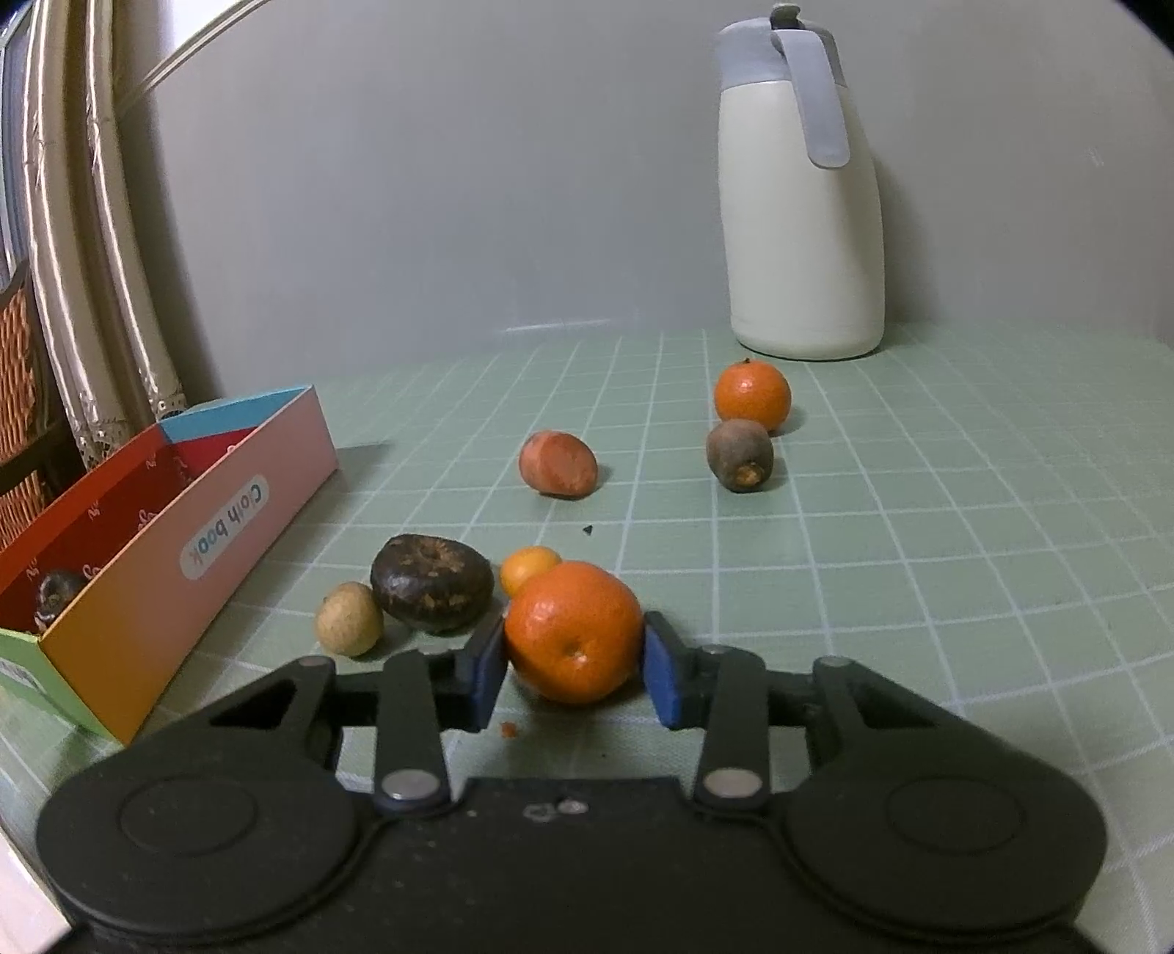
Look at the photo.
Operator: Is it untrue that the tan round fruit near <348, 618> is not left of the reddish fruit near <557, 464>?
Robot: yes
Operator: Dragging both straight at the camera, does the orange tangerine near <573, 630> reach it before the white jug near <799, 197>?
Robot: yes
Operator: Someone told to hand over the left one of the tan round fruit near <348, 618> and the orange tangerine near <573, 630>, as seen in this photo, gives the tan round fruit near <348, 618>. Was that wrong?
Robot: no
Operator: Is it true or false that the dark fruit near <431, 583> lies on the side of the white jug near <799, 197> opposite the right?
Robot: true
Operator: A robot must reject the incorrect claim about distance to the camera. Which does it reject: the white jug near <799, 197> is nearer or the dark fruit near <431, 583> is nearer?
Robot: the white jug is nearer
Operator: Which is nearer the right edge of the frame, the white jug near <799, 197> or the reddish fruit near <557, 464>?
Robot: the white jug
